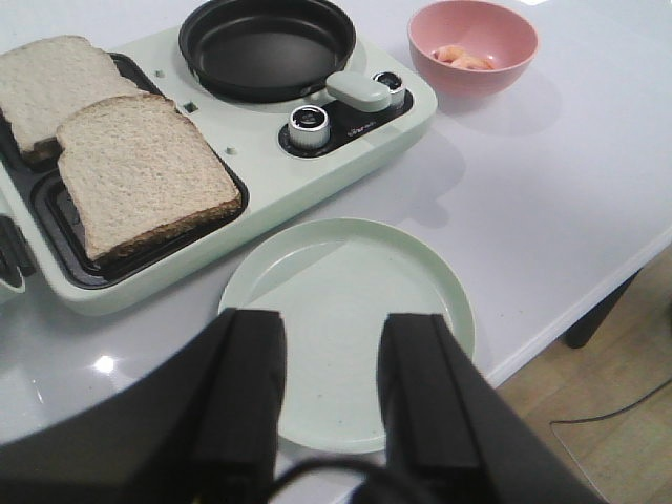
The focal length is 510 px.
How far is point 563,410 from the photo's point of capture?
1143 mm

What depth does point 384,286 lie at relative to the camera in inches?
15.98

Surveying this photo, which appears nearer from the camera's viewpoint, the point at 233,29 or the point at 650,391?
the point at 233,29

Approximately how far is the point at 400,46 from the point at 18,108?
1.342 ft

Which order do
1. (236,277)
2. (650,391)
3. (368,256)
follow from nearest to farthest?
1. (236,277)
2. (368,256)
3. (650,391)

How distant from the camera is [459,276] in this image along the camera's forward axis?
42.0cm

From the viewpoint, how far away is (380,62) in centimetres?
50.0

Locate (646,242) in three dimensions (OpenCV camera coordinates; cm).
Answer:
(26.4, 1.1, 44.4)

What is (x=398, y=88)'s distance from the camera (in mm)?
442

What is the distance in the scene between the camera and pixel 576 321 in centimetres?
40.1

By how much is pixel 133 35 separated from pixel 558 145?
497mm

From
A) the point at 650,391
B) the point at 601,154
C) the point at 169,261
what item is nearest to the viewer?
the point at 169,261

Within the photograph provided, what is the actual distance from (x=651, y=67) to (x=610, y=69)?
0.050m

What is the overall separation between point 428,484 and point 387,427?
2.4 centimetres

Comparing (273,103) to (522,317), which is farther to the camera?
(273,103)

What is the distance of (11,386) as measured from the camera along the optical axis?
35.8 cm

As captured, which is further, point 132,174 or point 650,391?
point 650,391

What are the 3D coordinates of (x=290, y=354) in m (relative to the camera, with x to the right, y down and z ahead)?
(-0.033, 0.090, 0.370)

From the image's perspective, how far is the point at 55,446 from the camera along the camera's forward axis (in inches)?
2.55

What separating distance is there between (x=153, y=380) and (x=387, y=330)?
4.7 cm

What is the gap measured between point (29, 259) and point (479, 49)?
0.491m

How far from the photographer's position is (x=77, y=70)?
1.465 ft

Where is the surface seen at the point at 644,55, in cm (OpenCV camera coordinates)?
(36.5, -20.6, 61.6)
